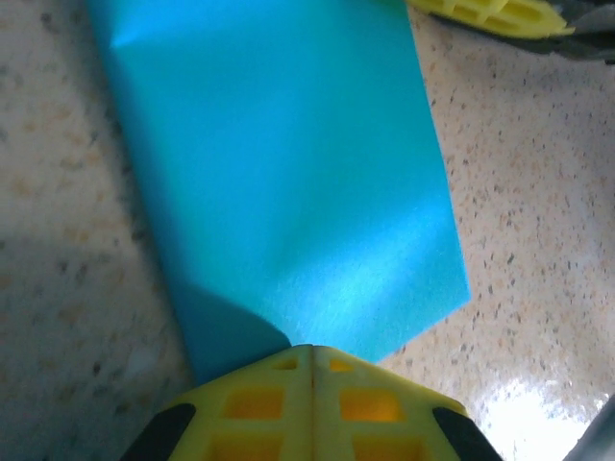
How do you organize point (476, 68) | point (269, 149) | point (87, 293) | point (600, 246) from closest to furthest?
point (87, 293) < point (269, 149) < point (476, 68) < point (600, 246)

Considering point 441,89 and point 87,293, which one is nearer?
point 87,293

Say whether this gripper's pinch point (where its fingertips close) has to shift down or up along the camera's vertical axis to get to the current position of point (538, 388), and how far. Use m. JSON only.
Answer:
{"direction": "down", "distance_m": 0.033}

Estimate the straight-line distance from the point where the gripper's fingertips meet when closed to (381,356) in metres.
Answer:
0.027

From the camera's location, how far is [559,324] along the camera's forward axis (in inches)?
6.59

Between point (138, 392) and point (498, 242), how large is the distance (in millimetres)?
131

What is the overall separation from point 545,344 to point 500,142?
0.089 meters

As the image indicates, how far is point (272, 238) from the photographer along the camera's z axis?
0.317 ft

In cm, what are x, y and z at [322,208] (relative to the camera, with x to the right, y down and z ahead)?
(0.4, -0.6, 10.5)

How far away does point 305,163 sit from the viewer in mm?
102

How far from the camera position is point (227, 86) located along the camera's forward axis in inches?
3.66

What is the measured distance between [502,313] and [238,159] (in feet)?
0.382

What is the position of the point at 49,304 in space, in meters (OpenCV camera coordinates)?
(-0.048, 0.014, 0.068)

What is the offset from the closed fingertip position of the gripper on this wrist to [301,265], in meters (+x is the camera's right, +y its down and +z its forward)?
(-0.003, -0.025, 0.007)

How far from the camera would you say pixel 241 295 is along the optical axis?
0.091m

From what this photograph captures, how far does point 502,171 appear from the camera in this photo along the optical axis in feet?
0.479

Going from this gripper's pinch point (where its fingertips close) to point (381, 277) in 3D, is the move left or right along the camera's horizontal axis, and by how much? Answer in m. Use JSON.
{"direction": "right", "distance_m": 0.021}

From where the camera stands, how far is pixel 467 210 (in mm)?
134

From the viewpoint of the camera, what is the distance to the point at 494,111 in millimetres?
144

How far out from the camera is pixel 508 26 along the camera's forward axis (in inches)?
3.82

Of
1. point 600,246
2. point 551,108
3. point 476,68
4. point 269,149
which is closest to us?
point 269,149

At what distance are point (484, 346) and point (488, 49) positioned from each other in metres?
0.113

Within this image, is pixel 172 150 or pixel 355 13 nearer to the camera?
pixel 172 150

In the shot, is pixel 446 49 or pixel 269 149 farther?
pixel 446 49

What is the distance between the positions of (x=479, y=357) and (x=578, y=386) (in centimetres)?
8.2

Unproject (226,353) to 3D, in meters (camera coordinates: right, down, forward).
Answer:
(-0.019, 0.029, 0.088)

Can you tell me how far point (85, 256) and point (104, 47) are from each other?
4.1cm
